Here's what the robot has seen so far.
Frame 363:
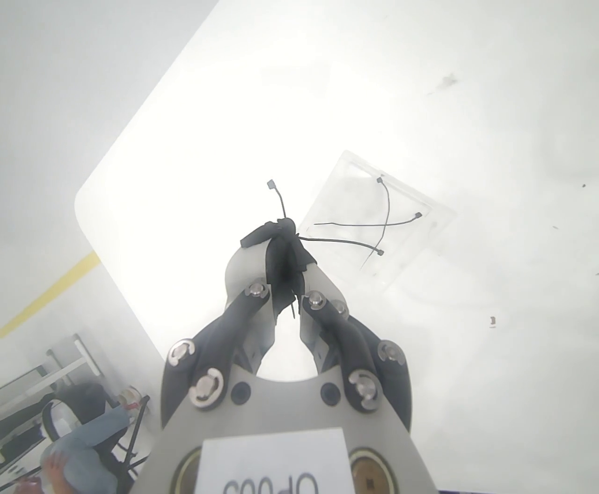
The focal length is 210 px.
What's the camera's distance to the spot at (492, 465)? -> 229mm
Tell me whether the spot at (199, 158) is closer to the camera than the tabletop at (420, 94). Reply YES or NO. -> NO
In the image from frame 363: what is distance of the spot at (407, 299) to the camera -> 216mm
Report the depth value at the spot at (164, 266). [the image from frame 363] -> 330mm
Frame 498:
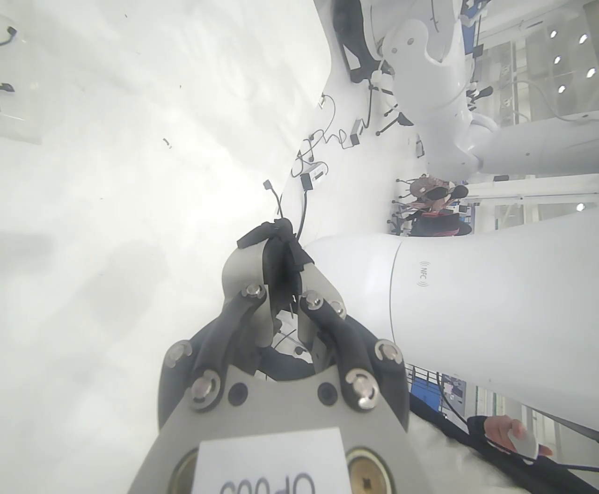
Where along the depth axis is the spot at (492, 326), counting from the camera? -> 237mm
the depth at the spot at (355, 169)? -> 2366mm
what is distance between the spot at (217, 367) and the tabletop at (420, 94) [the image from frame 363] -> 237mm
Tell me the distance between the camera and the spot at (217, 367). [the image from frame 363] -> 65mm
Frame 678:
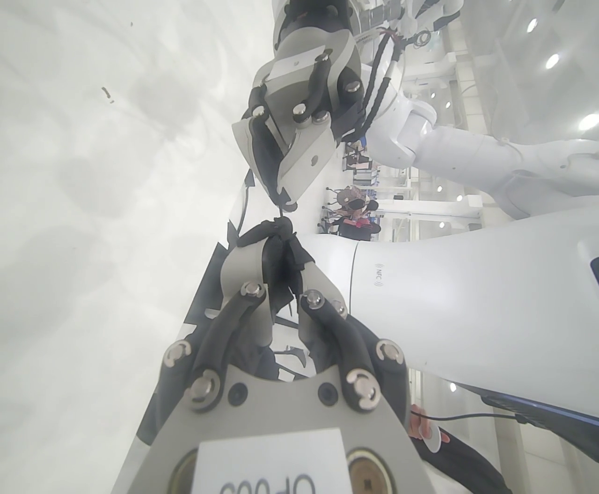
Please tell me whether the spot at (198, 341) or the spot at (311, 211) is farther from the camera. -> the spot at (311, 211)
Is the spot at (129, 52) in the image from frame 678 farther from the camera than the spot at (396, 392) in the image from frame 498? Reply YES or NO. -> YES
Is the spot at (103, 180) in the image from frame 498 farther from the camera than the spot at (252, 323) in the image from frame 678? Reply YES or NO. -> YES
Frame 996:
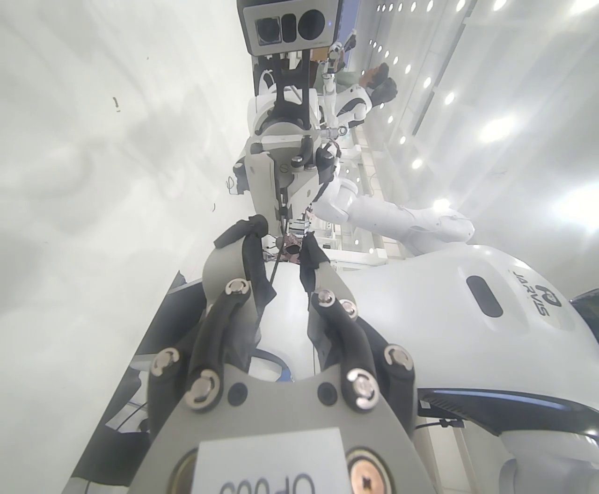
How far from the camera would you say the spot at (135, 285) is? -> 247mm
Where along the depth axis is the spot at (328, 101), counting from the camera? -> 2016mm
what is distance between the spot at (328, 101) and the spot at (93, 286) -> 2385mm
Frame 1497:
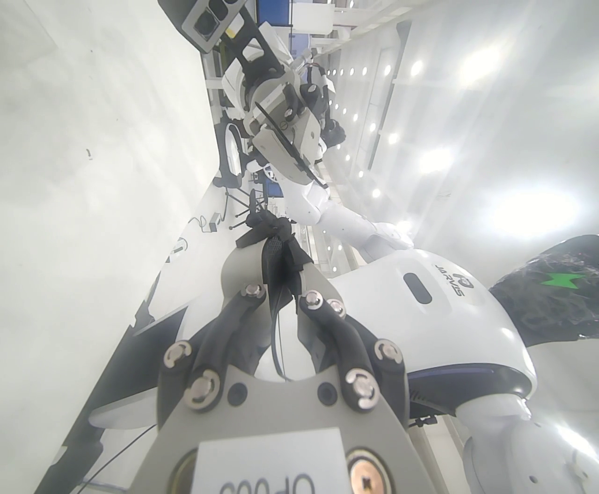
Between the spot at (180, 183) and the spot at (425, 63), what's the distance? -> 6058mm
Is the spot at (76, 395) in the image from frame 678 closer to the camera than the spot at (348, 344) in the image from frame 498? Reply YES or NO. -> NO
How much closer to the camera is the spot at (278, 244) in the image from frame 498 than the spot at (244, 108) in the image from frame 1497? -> 135mm
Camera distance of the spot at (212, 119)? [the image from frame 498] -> 307mm
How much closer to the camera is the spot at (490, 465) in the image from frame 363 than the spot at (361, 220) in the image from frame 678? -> 3563mm
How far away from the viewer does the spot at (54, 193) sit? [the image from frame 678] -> 165mm
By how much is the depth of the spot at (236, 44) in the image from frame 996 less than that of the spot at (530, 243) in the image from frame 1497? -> 2477mm
